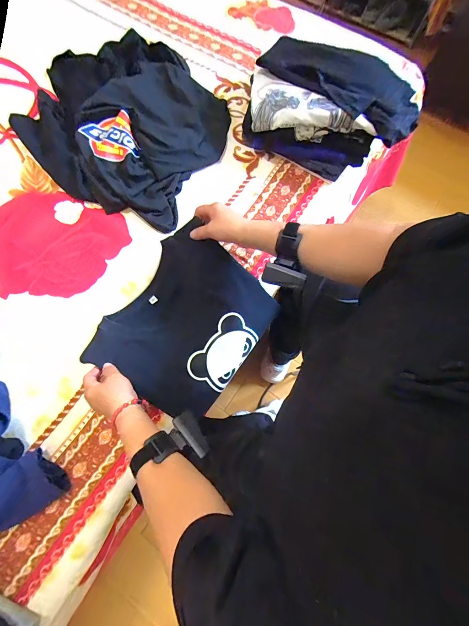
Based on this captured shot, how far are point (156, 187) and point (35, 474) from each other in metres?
0.591

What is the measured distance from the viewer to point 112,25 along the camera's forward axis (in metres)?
0.762

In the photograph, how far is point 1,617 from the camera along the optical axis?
0.421m

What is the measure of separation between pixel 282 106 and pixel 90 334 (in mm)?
625

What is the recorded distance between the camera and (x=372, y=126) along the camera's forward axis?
1.793 ft

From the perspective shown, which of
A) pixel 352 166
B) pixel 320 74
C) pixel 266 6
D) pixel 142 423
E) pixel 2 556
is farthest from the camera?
pixel 266 6

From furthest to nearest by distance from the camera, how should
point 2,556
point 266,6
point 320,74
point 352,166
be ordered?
point 266,6
point 352,166
point 320,74
point 2,556

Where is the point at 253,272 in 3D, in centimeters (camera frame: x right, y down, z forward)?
(4.1, -8.8, 60.0)

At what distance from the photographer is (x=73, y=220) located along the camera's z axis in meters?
0.636

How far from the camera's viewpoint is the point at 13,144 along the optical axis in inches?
26.41

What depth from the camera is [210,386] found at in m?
0.541

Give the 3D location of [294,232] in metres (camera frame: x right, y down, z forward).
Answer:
(0.089, -0.118, 0.404)

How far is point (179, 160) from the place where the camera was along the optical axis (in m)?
0.612

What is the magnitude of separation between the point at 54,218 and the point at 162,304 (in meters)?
0.357

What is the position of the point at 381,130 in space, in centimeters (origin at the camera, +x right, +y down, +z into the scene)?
(29.5, -36.6, 54.3)

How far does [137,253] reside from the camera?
0.606 metres

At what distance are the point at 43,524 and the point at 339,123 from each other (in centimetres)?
91.8

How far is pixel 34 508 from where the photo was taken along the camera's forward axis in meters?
0.457

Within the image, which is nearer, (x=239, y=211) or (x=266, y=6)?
(x=239, y=211)

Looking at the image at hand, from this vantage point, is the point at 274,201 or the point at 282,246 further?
the point at 274,201

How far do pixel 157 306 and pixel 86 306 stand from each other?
17.1 centimetres

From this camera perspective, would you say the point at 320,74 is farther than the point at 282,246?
Yes

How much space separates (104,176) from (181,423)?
1.830 feet
